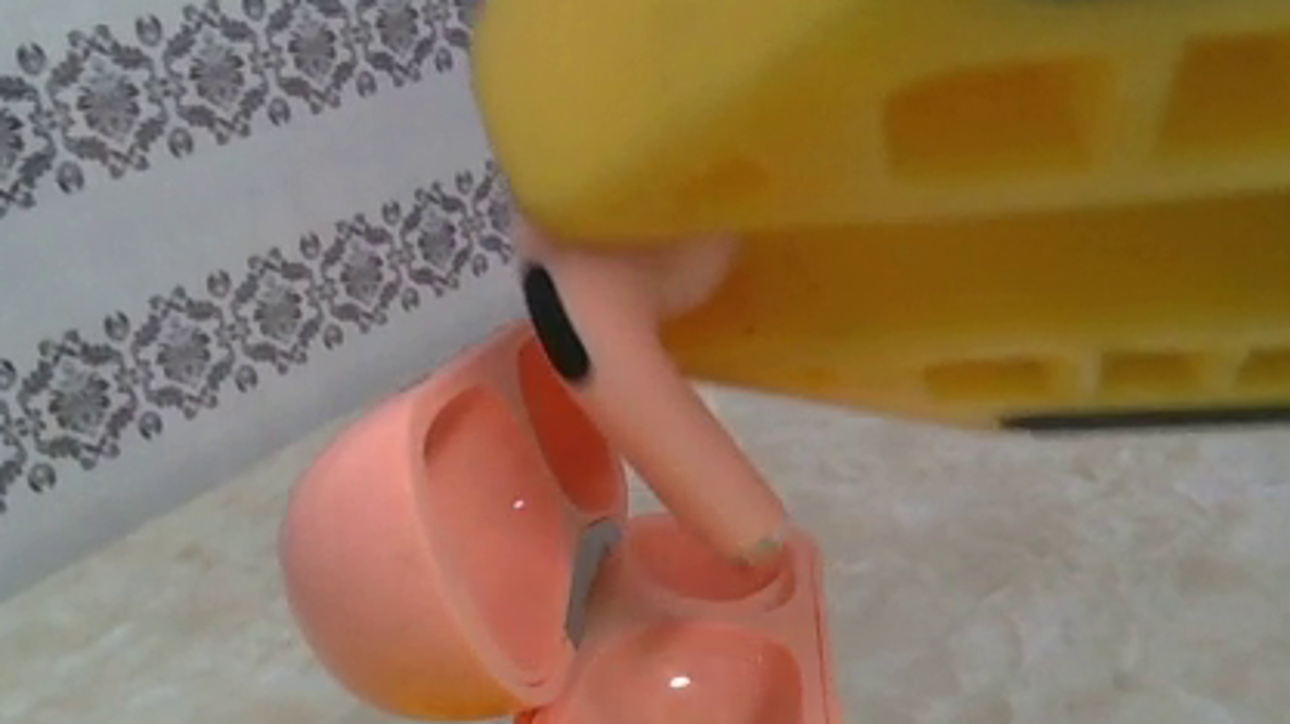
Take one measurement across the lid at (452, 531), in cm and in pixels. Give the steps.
Actual size ≈ 2.1 cm
Edges: (378, 410), (552, 695)
Size in the image = √((552 − 378)² + (695 − 410)²) = 334 px
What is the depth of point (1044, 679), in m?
0.46
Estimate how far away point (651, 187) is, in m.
0.06
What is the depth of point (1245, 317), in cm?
8.1
